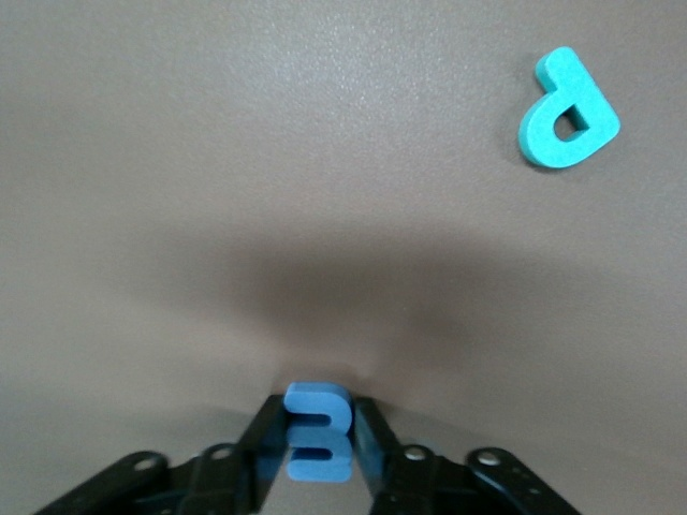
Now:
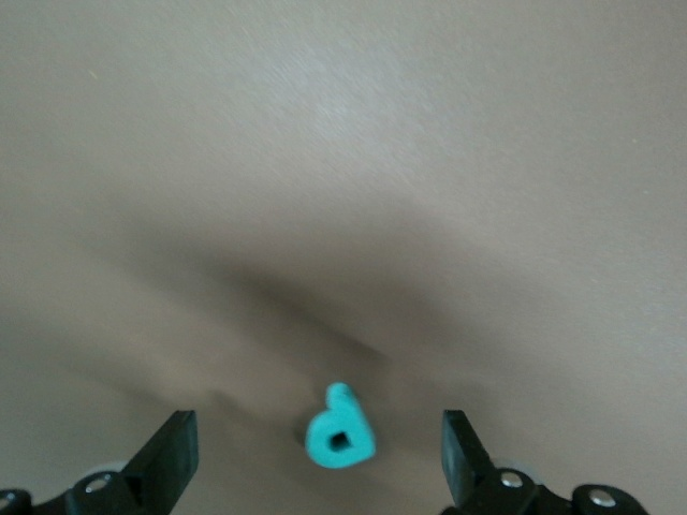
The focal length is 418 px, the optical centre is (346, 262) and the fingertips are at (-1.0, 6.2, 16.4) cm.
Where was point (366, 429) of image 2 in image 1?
[603, 99]
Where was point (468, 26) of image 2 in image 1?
out of view
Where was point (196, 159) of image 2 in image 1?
out of view
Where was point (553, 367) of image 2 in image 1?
out of view
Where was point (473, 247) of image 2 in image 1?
out of view
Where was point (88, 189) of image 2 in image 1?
out of view
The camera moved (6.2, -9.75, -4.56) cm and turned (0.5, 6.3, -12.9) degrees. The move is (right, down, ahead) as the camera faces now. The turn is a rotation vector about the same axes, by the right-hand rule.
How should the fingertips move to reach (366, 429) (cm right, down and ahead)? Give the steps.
Match in image 1: (603, 99)
Lens distortion: small
With the camera's turn undone = (603, 99) rotated by (-0.5, -6.3, 12.9) degrees = (570, 166)
Parallax in y = 166 - 429 = -263 px
Pixels from centre = 166 - 262 = -96 px
Depth = (focal length * move down - pixels from centre * move ahead) / parallax = (418 * (-9.75) - (-96) * (-4.56)) / (-263) = (-4075.5 - 437.76) / (-263) = -4513.26 / (-263) = 17.2 cm
Right of the camera = (x - centre x) * depth / focal length = (366 - 346) * 17.2 / 418 = 0.8 cm
Down from the camera = (y - centre y) * depth / focal length = (429 - 262) * 17.2 / 418 = 6.9 cm
From the fingertips = (right, down, depth) - fingertips = (0.8, 6.9, 17.2) - (-1.0, 6.2, 16.4) = (1.8, 0.7, 0.8) cm
Between the fingers? maybe
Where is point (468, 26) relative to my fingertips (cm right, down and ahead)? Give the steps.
Match in image 1: out of view, so can't triangulate
Depth by eye: about 14.6 cm
Right of the camera: about 4.3 cm
Down from the camera: about -8.4 cm
From the fingertips = (right, down, depth) - fingertips = (4.3, -8.4, 14.6) - (-1.0, 6.2, 16.4) = (5.3, -14.6, -1.8) cm
Between the fingers? no
